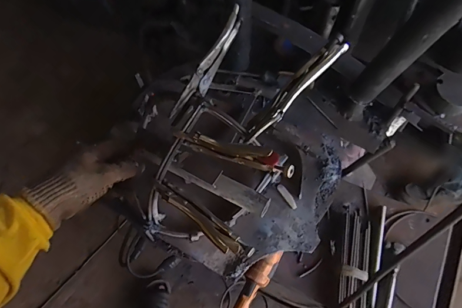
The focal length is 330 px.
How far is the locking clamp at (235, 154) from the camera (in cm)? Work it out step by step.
Edge pixels: (174, 134), (294, 167)
Actual size ≈ 16.2 cm
Size in pixels = √((294 − 174)² + (167 − 134)²) = 124 px
Depth = focal length × actual size / size in pixels = 330 × 16.2 / 124 = 43.1 cm
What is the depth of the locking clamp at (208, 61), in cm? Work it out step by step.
Edge pixels: (239, 7), (171, 121)
Actual size ≈ 20.4 cm
Size in pixels = √((239 − 171)² + (121 − 7)²) = 133 px
Depth = focal length × actual size / size in pixels = 330 × 20.4 / 133 = 50.6 cm
